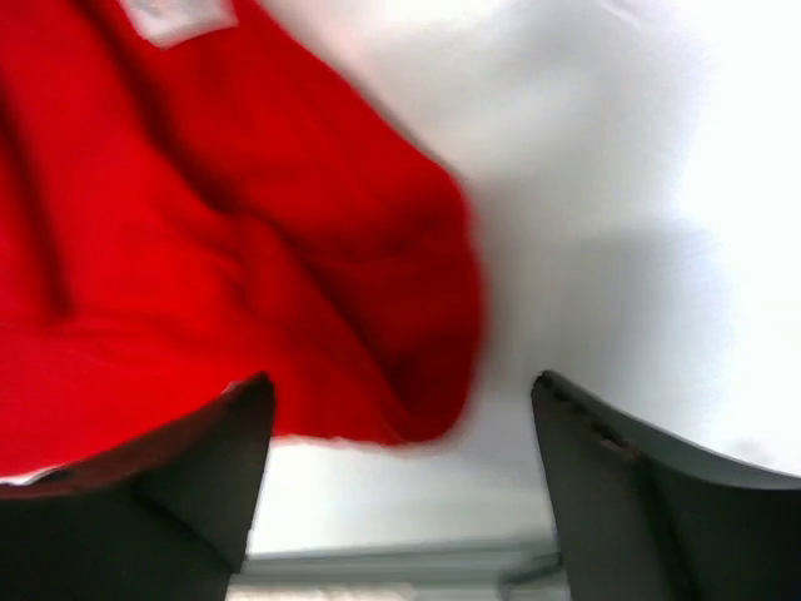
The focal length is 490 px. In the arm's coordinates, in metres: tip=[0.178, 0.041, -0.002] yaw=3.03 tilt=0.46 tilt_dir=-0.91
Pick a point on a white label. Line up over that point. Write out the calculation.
White label: at (165, 24)
Where the gripper would land: (400, 380)
Offset right in the image ~ -0.060 m
Offset up in the image ~ 0.095 m
Image right, in the arm's axes = (cos(yaw), sin(yaw)) = (cos(3.03), sin(3.03)) = (-0.994, 0.111)
Image up, in the arm's axes = (-sin(yaw), cos(yaw)) = (-0.111, -0.994)
Move = offset right * image right + offset up * image up = -0.060 * (-0.994, 0.111) + 0.095 * (-0.111, -0.994) = (0.049, -0.101) m
Goal = tip + move = (0.178, 0.041) + (0.049, -0.101) = (0.227, -0.060) m
Length of the move = sqrt(0.049**2 + (-0.101)**2) = 0.112 m
Lined up already (within 0.02 m)? 0.112 >= 0.02, so no
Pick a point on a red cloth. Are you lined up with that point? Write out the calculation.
Red cloth: at (218, 222)
Where the gripper would land: (400, 380)
Offset right in the image ~ -0.051 m
Offset up in the image ~ 0.046 m
Image right, in the arm's axes = (cos(yaw), sin(yaw)) = (cos(3.03), sin(3.03)) = (-0.994, 0.111)
Image up, in the arm's axes = (-sin(yaw), cos(yaw)) = (-0.111, -0.994)
Move = offset right * image right + offset up * image up = -0.051 * (-0.994, 0.111) + 0.046 * (-0.111, -0.994) = (0.046, -0.051) m
Goal = tip + move = (0.178, 0.041) + (0.046, -0.051) = (0.224, -0.010) m
Length of the move = sqrt(0.046**2 + (-0.051)**2) = 0.069 m
Lined up (within 0.02 m)? 0.069 >= 0.02, so no
